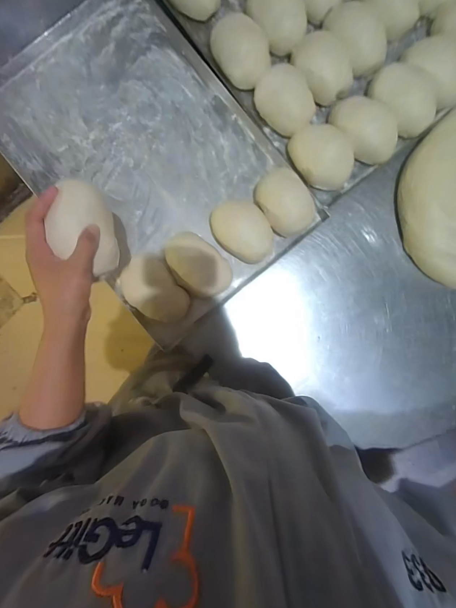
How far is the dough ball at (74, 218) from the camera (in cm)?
33.2
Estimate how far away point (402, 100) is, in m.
0.483
